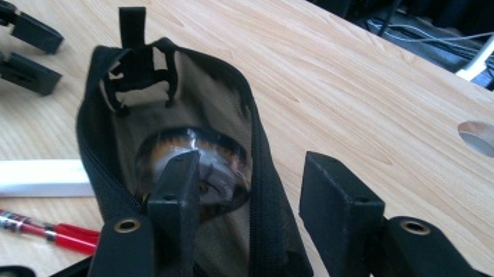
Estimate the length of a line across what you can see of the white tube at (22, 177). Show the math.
Actual size ≈ 2.2 cm
Opposite edges: (22, 161), (22, 195)
Size in pixels = 195 - 161 = 34 px
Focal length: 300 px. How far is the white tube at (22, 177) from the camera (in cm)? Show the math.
Distance from the camera = focal length · actual size / size in pixels = 300 · 2.2 / 34 = 19.4 cm
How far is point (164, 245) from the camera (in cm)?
7.3
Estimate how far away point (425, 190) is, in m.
0.231
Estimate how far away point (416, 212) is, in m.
0.218
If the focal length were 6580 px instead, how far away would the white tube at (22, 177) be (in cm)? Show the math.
Distance from the camera = focal length · actual size / size in pixels = 6580 · 2.2 / 34 = 425.8 cm
